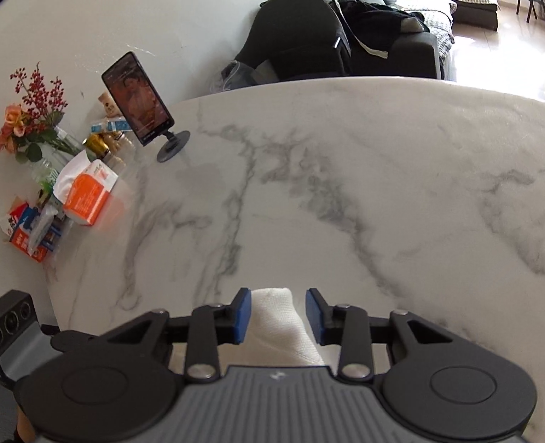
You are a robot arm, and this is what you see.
| estimated depth of the table near 342,170 (cm) | 25.6 |
| the spot at 176,267 observed depth (cm) | 28.5 |
| the orange tissue pack near 88,195 to the stand near 174,147 dist (cm) | 22.3 |
| nearer of the black chair near 300,40 and the orange tissue pack near 88,195 | orange tissue pack |
| the stand near 174,147 range from camera (cm) | 46.3 |
| the spot at 75,173 camera range (cm) | 46.3 |
